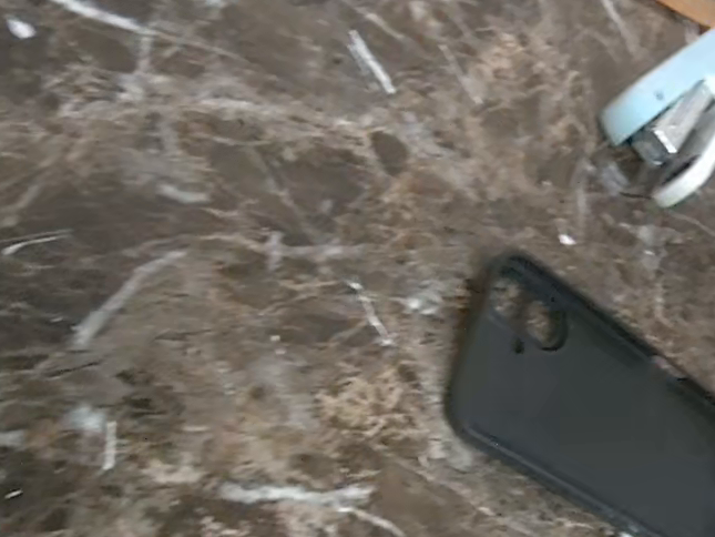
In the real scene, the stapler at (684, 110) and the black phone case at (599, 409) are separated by 6 inches, point to point.
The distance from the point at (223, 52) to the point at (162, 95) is 1 inch.
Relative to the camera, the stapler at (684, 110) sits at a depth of 14 inches.
